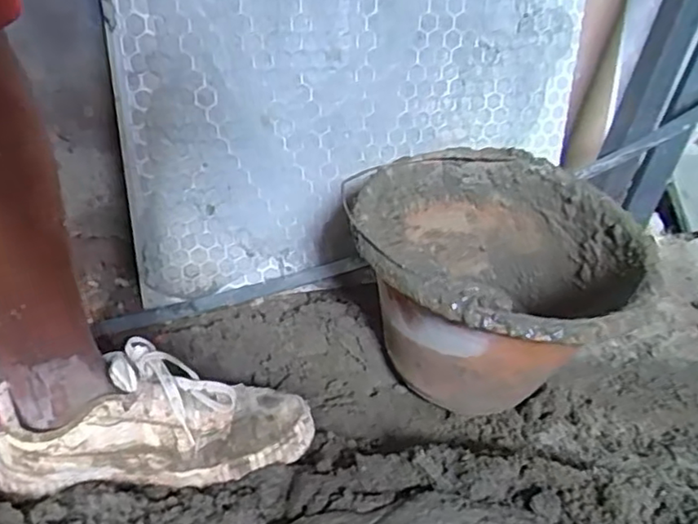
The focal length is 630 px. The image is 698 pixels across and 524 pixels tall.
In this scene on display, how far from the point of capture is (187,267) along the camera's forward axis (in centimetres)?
69.6

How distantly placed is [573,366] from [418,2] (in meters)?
0.41

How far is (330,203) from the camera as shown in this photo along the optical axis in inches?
28.09

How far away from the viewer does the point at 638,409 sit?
1.940 ft

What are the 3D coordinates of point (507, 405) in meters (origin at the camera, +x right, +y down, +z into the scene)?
(0.145, 0.131, 0.581)

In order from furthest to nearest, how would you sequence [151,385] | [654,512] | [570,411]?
[570,411]
[151,385]
[654,512]

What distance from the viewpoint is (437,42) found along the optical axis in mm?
673

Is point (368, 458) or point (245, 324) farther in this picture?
point (245, 324)

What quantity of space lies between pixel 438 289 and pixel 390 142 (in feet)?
0.91

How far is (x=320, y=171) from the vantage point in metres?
0.69

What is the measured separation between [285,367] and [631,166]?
19.51 inches

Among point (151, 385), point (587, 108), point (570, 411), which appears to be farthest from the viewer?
point (587, 108)

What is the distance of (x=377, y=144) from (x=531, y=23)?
21.4 centimetres

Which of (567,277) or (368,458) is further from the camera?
(567,277)

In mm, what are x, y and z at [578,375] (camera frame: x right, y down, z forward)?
(232, 114, 640)

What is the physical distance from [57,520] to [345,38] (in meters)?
0.49

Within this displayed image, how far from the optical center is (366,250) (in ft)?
1.67

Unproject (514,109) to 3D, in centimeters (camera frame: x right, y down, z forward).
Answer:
(19.0, -17.5, 72.8)

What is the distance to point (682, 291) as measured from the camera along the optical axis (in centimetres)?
77.0

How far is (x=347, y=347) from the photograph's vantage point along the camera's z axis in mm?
662

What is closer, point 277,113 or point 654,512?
point 654,512

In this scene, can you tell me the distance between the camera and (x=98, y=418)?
0.47 meters

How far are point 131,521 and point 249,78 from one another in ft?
1.34
